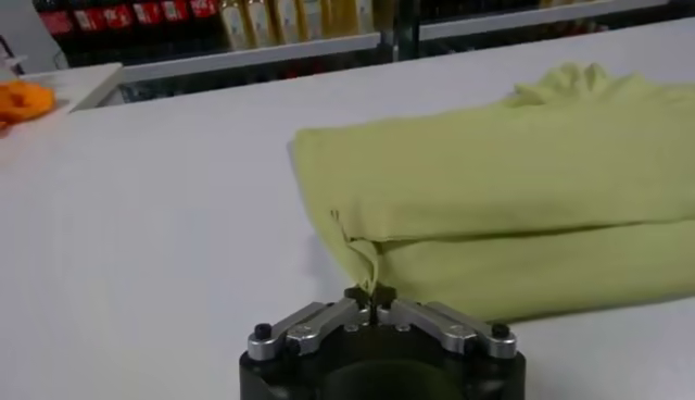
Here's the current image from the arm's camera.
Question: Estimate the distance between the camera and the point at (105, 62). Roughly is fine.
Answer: The camera sees the point at (105, 62) at a depth of 38 inches.

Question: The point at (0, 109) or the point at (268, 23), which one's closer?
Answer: Comparing how far the point at (268, 23) and the point at (0, 109) are from the camera, the nearer is the point at (0, 109).

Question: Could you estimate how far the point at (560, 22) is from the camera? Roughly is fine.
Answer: Seen from the camera, the point at (560, 22) lies at a depth of 50 inches.

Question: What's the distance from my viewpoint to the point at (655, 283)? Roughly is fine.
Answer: The point at (655, 283) is at a depth of 9 inches.

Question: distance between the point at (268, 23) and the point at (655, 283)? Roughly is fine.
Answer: Straight-line distance, the point at (268, 23) to the point at (655, 283): 40 inches.

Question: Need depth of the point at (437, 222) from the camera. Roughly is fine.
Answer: Along the camera's viewing axis, the point at (437, 222) is 11 inches out.

